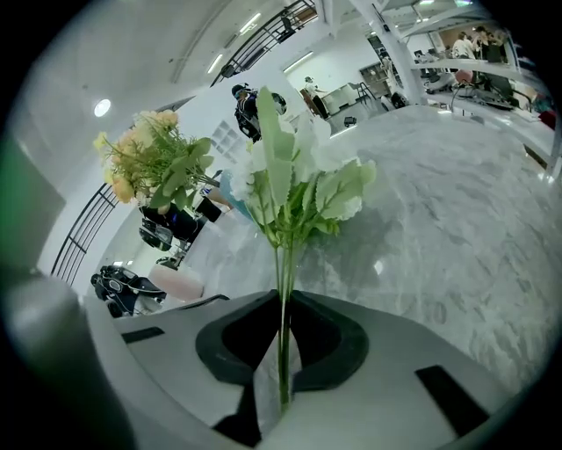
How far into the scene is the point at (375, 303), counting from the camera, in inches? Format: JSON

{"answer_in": 3.2}

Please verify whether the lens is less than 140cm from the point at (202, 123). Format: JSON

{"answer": false}

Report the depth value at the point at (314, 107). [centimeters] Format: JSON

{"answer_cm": 309.4}

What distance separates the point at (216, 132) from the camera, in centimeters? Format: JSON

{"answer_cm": 296.1}

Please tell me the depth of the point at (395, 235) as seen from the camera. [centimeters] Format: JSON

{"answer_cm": 9.9}

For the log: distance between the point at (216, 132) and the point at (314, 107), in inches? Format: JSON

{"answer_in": 114.9}

